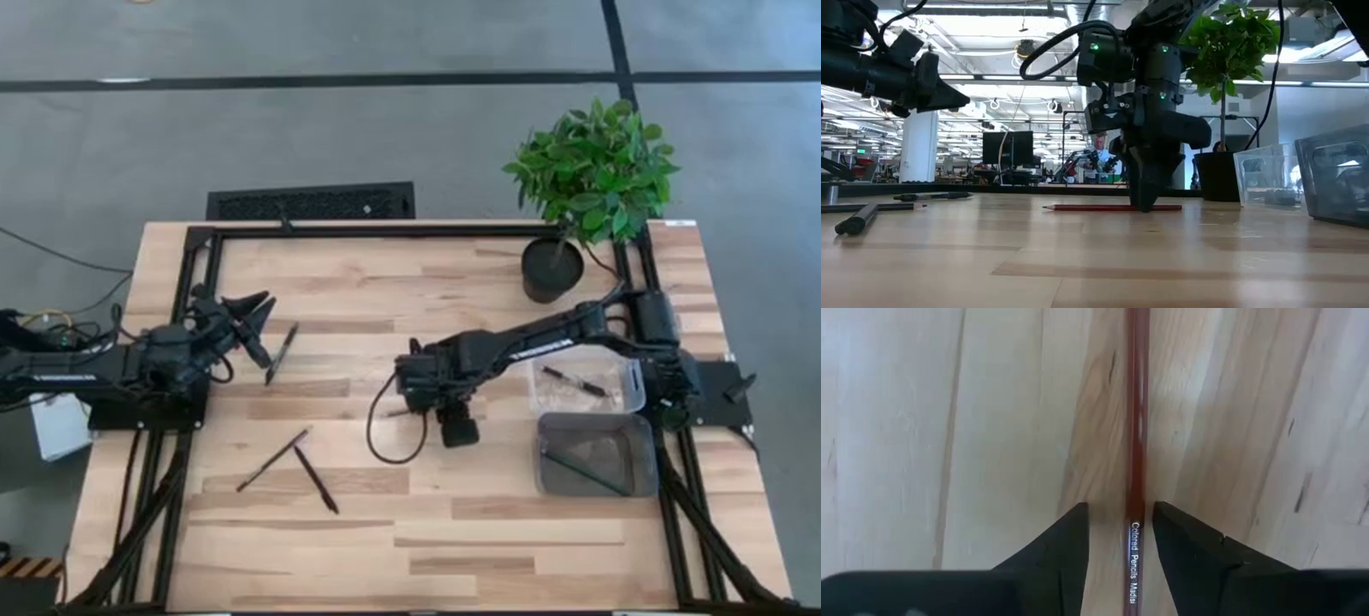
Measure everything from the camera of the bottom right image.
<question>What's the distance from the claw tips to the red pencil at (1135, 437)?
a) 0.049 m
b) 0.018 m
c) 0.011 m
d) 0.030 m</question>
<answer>d</answer>
